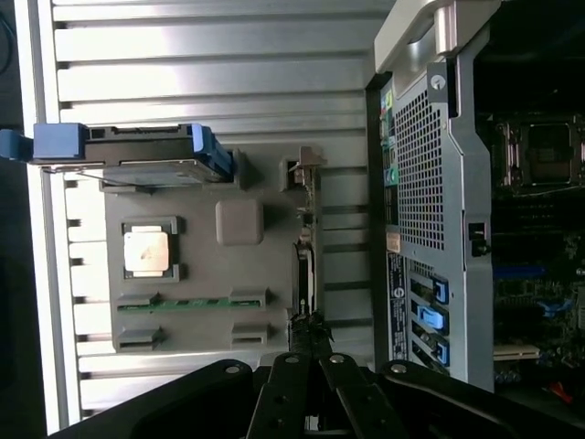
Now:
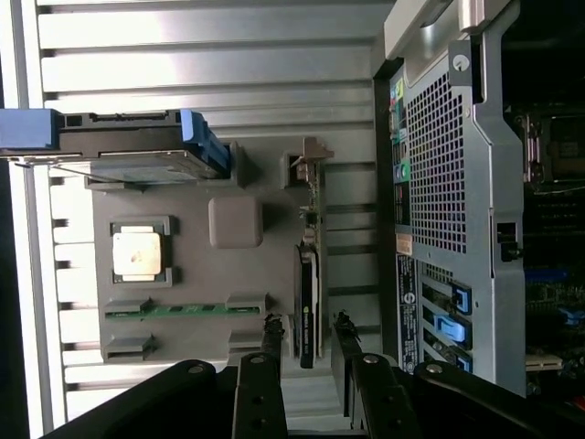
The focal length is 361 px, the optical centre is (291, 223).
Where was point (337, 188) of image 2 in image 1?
[332, 191]
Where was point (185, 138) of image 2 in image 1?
[195, 149]
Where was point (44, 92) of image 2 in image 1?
[60, 102]
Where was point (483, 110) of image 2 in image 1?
[457, 123]
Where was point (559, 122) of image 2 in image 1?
[537, 129]
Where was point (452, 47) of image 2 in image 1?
[430, 68]
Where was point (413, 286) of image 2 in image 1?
[402, 282]
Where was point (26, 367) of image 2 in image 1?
[42, 357]
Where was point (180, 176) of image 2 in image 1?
[187, 180]
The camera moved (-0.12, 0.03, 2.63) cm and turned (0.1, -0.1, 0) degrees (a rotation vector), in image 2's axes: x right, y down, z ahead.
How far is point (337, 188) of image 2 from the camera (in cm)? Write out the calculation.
Match in image 1: (332, 191)
Lens distortion: small
Corrected for the turn = (332, 191) rotated by (-0.1, 0.1, 0) degrees = (333, 192)
Shift in x = 333 − 337 = -4 px, too small to triangulate
Estimated depth ≈ 34.5 cm
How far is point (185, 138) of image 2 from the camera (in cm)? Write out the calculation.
Match in image 1: (195, 149)
Lens distortion: small
Corrected for the turn = (195, 149) rotated by (-0.1, 0.1, 0) degrees = (196, 150)
Shift in y = 150 − 138 = 12 px
Pixels from centre = 150 − 223 = -73 px
Depth = (focal length × move down − pixels from centre × move ahead) ÷ shift = (361 × 0.03 − (-73) × 2.63) ÷ 12 = (10.83 − (-191.99)) ÷ 12 = 202.82 ÷ 12 = 16.9 cm
